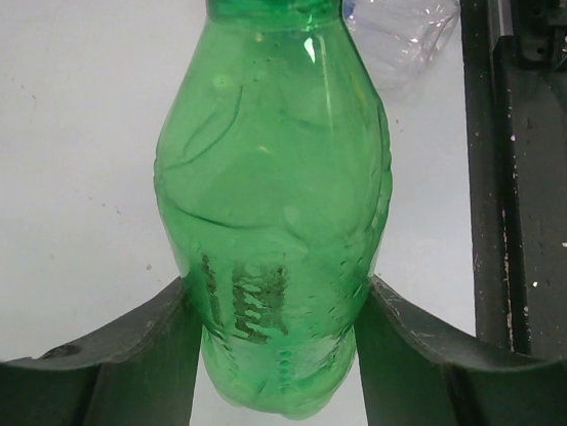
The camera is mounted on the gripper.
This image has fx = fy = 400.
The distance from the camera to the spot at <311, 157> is 8 centimeters.
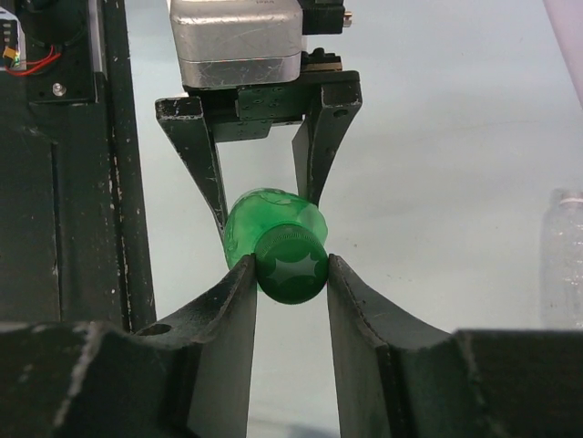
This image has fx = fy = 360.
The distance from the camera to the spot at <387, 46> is 54 centimeters.
